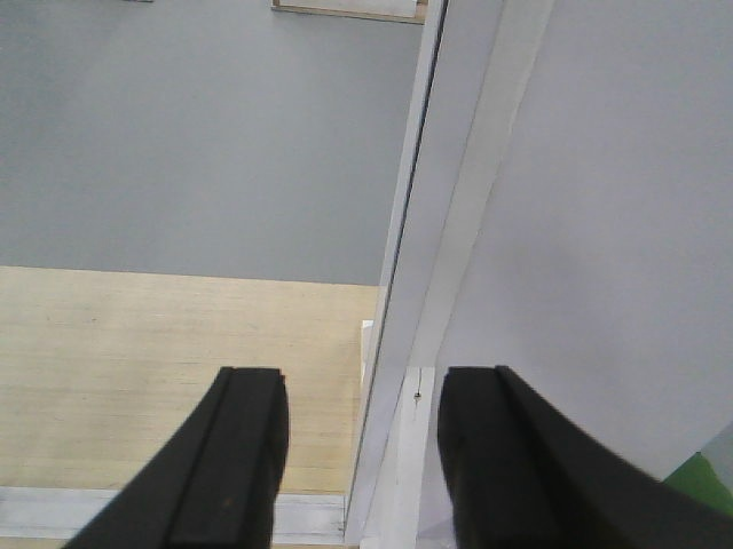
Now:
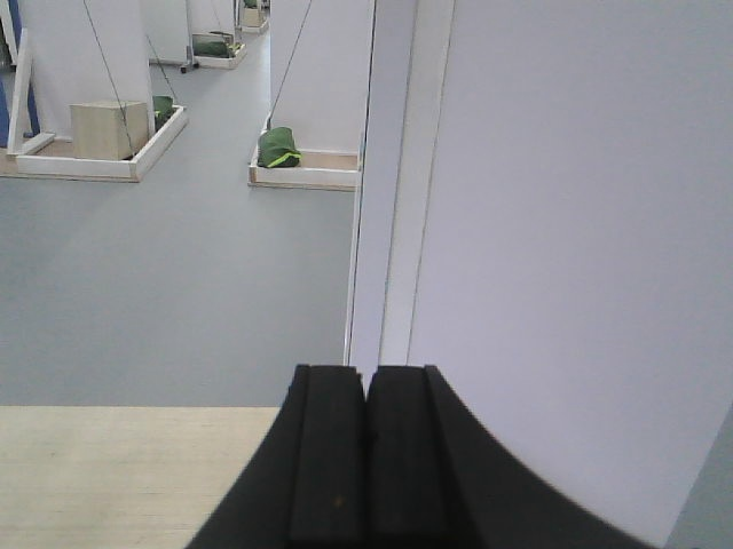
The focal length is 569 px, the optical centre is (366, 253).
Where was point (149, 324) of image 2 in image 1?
[175, 182]
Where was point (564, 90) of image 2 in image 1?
[665, 110]
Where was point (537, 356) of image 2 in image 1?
[574, 349]
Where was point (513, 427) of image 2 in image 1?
hidden
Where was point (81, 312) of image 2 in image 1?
[107, 165]
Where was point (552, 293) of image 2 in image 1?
[602, 299]
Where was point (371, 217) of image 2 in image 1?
[414, 234]
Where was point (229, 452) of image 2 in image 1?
[259, 326]
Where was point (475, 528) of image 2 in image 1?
on the gripper
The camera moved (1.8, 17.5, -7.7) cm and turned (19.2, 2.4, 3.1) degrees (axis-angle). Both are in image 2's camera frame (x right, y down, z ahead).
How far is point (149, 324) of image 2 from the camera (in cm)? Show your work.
Same point in image 1: (175, 182)
Lens distortion: small
With the camera's turn undone = (175, 182) rotated by (-19.2, -2.4, -3.1) degrees = (146, 387)
Parallax in y = 387 - 324 = 63 px
Pixels from centre = 387 - 253 = 134 px
Depth = (focal length * move down - pixels from centre * move ahead) / parallax = (569 * 17.5 - 134 * (-7.7)) / 63 = (9957.5 - (-1031.8)) / 63 = 10989.3 / 63 = 174.4 cm
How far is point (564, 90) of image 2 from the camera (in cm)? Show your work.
Same point in image 1: (665, 110)
Lens distortion: small
With the camera's turn undone = (665, 110) rotated by (-19.2, -2.4, -3.1) degrees = (624, 290)
Parallax in y = 290 - 90 = 200 px
Pixels from centre = 290 - 253 = 37 px
Depth = (focal length * move down - pixels from centre * move ahead) / parallax = (569 * 17.5 - 37 * (-7.7)) / 200 = (9957.5 - (-284.9)) / 200 = 10242.4 / 200 = 51.2 cm
